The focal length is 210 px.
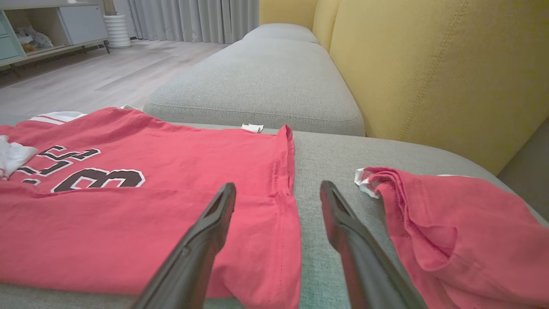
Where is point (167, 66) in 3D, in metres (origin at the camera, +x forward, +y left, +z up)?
(1.973, 1.017, 0.997)

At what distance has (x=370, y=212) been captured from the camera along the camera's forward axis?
19.4cm

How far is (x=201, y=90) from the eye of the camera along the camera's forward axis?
500 millimetres

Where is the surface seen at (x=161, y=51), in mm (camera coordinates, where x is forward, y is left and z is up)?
(2524, 1380, 1464)

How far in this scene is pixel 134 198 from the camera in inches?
6.56

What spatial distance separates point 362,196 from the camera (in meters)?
0.210

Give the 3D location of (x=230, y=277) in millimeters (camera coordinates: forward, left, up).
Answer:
(122, 26, -62)

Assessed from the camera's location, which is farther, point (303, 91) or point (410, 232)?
point (303, 91)

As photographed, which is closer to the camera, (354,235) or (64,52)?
(354,235)

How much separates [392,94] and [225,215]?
0.507m

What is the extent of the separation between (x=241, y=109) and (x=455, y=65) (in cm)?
40.6

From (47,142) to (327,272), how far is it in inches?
13.42

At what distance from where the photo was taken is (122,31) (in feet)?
8.262

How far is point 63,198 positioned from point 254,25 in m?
3.527

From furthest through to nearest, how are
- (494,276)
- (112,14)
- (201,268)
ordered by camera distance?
1. (112,14)
2. (494,276)
3. (201,268)

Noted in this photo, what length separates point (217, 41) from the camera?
313.9cm

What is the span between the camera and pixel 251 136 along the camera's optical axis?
0.947 ft

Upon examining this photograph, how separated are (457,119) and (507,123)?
0.103 meters

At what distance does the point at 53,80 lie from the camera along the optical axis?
157.0cm

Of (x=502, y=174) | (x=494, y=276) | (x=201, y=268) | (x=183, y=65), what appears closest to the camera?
(x=201, y=268)

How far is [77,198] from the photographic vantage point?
16.1 centimetres

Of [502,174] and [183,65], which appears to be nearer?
[502,174]

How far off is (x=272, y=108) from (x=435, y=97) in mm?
318
